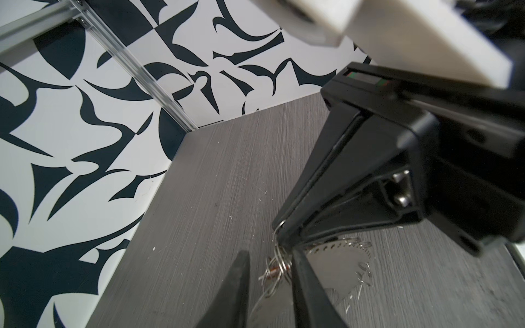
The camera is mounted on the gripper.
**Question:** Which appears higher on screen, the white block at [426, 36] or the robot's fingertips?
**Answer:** the white block at [426, 36]

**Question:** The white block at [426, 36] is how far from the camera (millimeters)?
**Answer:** about 56 millimeters

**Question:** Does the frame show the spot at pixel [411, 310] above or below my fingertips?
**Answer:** below

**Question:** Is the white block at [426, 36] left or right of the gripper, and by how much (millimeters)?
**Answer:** right 48 millimeters

